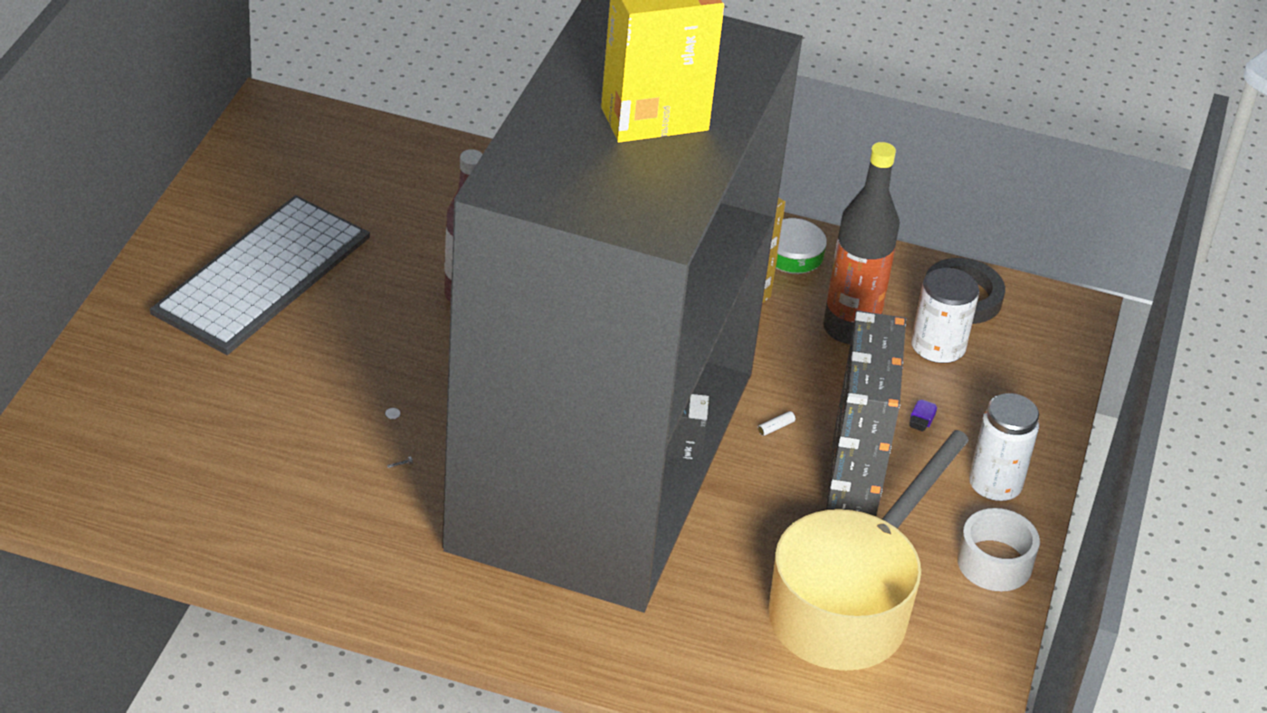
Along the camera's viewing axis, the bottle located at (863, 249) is 10.4 ft out.
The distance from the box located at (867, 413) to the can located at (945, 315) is 1.2 ft.
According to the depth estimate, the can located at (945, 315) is 10.5 ft from the camera.
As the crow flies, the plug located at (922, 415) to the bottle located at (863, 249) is 0.7 ft.
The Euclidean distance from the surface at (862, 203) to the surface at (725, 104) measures 1.5 ft.
